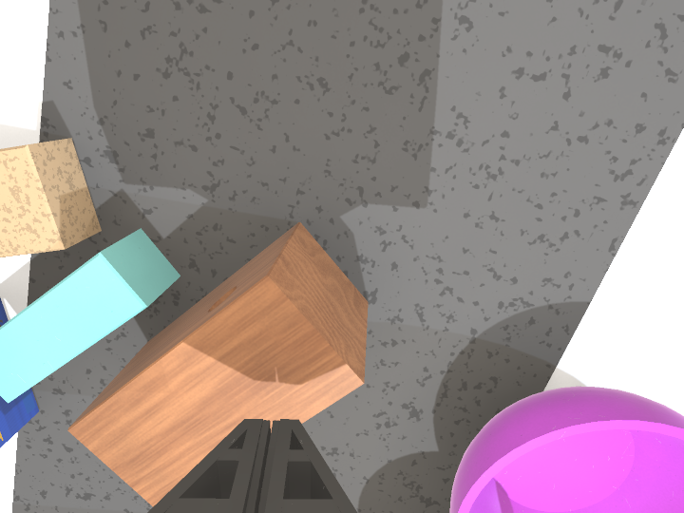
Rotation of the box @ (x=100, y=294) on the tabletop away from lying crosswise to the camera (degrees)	35
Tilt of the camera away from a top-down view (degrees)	20
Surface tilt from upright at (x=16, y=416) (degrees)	0
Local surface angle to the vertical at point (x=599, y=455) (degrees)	90
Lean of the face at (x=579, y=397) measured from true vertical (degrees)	13
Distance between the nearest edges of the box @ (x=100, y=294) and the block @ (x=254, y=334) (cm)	1.3
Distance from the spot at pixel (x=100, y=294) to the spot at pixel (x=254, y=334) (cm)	6.7
